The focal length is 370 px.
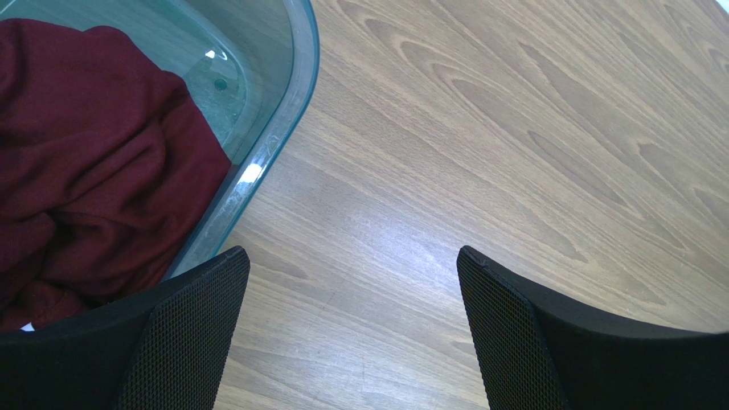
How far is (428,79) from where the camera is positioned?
328mm

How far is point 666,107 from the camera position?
432mm

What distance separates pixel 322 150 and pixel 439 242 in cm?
13.1

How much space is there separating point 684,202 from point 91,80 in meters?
0.591

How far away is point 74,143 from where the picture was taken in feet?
0.621

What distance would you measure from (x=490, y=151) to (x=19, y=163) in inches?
13.16

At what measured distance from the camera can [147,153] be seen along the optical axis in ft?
0.686

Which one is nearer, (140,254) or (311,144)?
(140,254)

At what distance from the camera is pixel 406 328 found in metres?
0.319

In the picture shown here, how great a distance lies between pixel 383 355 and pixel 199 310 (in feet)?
0.767

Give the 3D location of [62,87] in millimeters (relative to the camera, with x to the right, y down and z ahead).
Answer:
(-165, -67, 199)

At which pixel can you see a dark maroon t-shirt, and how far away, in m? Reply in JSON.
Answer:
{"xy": [85, 170], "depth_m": 0.190}

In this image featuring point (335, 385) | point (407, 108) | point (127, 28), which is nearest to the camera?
point (127, 28)

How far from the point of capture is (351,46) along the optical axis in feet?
1.000

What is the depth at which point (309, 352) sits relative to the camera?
0.956 ft

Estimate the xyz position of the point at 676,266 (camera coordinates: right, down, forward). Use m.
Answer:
(0.369, 0.067, 0.435)

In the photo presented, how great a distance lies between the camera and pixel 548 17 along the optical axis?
374 mm

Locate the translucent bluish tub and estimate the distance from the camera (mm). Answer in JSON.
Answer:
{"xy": [300, 85], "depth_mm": 210}

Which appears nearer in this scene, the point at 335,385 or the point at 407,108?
the point at 335,385
